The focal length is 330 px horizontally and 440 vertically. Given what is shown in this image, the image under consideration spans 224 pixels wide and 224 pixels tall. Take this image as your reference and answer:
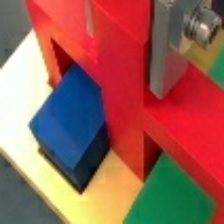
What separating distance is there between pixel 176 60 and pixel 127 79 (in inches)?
1.01

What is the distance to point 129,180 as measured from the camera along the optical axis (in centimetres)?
20.8

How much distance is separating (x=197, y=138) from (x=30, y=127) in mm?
100

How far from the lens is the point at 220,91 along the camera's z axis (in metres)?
0.160

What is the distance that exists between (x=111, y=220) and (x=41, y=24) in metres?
0.097

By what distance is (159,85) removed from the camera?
0.145 metres

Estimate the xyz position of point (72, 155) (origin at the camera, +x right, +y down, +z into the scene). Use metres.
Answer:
(-0.022, 0.019, 0.188)

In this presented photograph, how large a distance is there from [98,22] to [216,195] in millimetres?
81

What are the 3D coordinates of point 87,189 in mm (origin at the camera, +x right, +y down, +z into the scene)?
(-15, 37, 209)

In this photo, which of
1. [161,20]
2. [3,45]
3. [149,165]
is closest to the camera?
[161,20]

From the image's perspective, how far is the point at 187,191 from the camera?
17.0cm

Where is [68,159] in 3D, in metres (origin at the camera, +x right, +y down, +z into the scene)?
(-0.025, 0.020, 0.188)

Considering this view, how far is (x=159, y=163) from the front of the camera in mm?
177

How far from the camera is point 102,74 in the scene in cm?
17.8

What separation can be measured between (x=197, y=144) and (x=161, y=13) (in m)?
0.052

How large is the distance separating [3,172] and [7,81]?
66 millimetres

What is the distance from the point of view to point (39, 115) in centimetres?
20.0

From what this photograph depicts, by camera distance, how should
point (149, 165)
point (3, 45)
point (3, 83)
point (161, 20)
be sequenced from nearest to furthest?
point (161, 20)
point (149, 165)
point (3, 83)
point (3, 45)

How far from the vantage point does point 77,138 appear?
0.192 m

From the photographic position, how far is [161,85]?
14.4cm

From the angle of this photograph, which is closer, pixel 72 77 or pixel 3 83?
pixel 72 77

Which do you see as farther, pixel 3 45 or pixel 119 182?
pixel 3 45

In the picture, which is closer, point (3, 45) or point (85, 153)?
point (85, 153)
